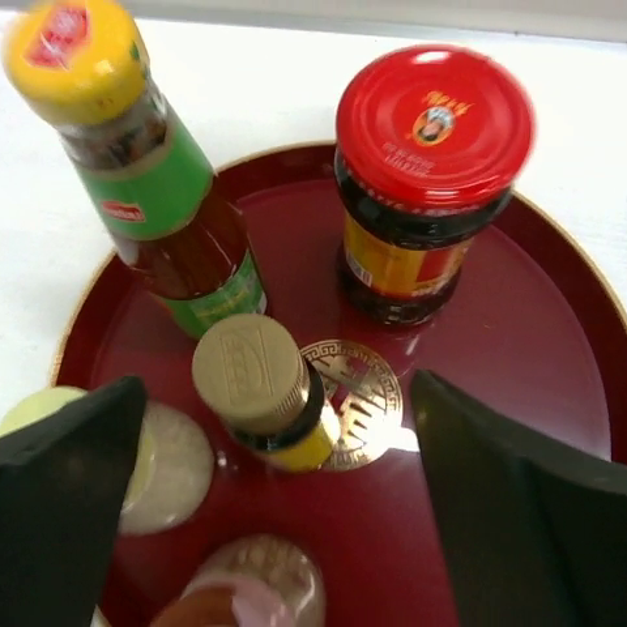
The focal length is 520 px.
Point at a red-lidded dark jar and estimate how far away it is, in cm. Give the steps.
Location: (435, 120)
Endpoints: (337, 148), (495, 216)
Size in pixels = sqrt((495 - 337)^2 + (216 - 148)^2) = 172 px
True size: about 6.0 cm
Distance from the camera = focal length * true size / size in pixels = 520 * 6.0 / 172 = 18.1 cm
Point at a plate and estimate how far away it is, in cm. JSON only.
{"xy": [533, 336], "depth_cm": 27.9}
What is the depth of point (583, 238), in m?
0.300
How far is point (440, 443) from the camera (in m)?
0.121
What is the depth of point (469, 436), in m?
0.101
